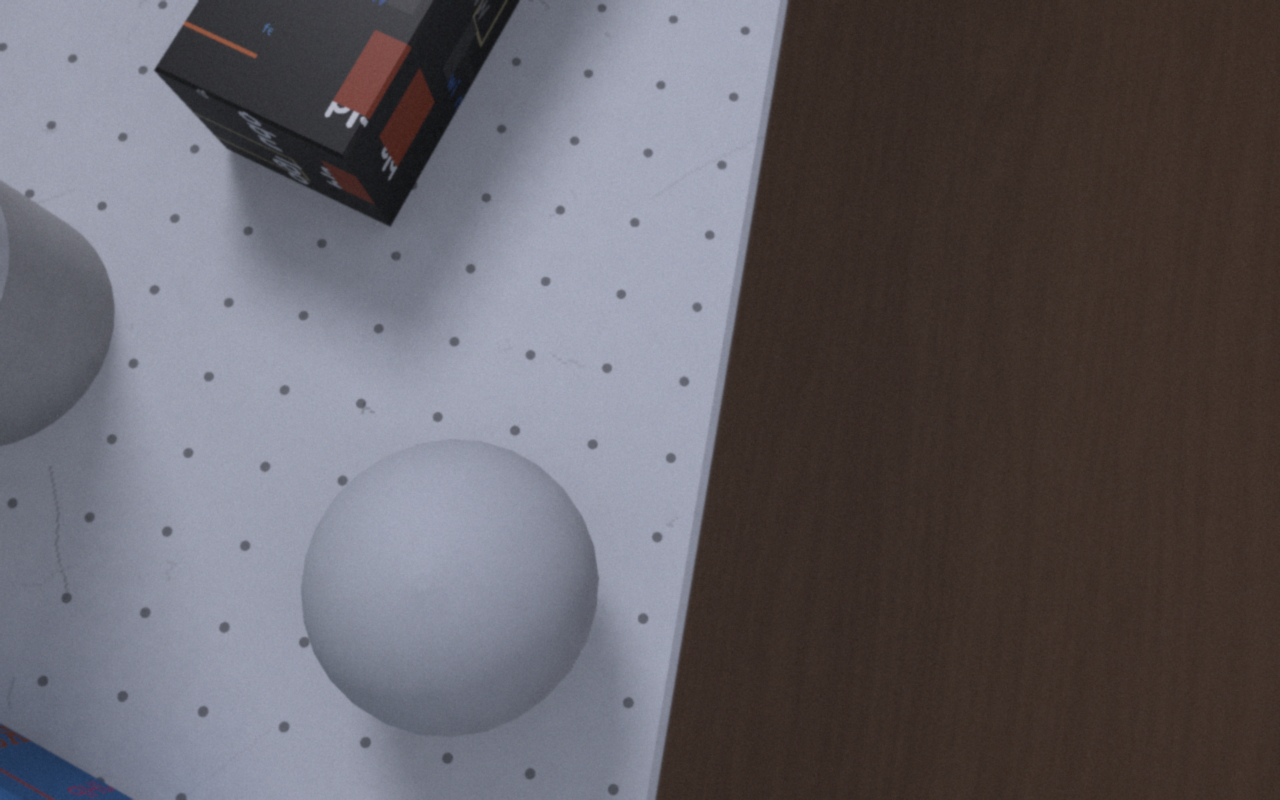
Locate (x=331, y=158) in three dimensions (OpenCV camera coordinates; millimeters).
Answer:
(-64, -50, 206)

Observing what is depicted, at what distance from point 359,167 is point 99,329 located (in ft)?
0.249

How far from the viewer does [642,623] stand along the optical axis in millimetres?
221

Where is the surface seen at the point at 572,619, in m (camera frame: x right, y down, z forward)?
(-0.012, 0.040, 0.181)

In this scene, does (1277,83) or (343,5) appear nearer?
(343,5)

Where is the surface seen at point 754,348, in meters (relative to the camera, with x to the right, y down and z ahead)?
(0.133, -0.060, 1.151)

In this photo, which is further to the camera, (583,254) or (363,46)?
(583,254)

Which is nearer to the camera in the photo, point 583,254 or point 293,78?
point 293,78

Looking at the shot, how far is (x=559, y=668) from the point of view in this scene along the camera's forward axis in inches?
7.17

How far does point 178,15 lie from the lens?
0.251 m

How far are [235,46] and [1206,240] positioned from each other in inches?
48.47

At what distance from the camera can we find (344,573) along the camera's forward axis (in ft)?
0.562

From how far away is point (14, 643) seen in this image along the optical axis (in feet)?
0.725

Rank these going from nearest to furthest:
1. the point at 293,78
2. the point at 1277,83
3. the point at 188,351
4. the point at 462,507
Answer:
1. the point at 462,507
2. the point at 293,78
3. the point at 188,351
4. the point at 1277,83

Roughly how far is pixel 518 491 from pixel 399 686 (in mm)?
39

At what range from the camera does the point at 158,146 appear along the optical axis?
244 mm

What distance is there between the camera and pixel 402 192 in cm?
23.6

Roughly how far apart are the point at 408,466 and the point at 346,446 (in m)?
0.055

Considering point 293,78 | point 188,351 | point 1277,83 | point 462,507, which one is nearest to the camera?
point 462,507

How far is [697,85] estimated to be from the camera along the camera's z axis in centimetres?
24.7

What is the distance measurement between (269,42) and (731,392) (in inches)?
37.55

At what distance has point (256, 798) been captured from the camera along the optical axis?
214 millimetres

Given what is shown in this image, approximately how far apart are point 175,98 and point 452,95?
0.071m
